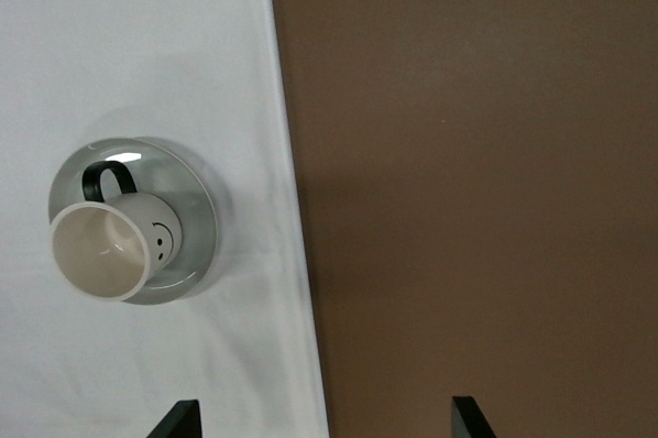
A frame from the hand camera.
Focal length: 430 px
Fingertips: closer than 200 mm to the black mug handle? Answer yes or no.
No.
